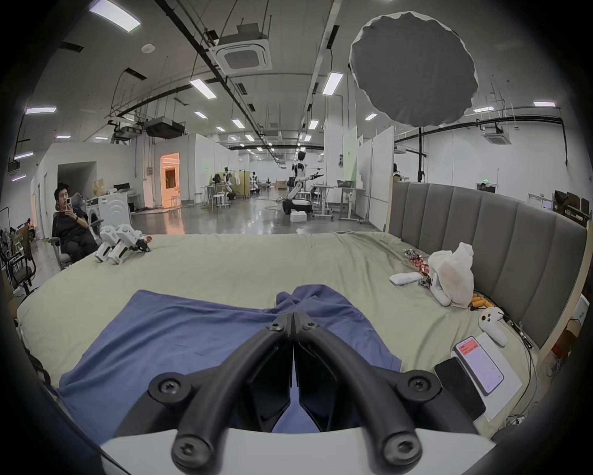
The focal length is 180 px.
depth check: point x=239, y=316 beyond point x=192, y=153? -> no
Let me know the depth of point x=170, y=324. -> 0.31 m
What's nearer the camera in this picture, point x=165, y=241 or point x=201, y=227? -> point x=165, y=241
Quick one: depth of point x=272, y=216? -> 4.06 m
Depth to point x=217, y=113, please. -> 5.60 m
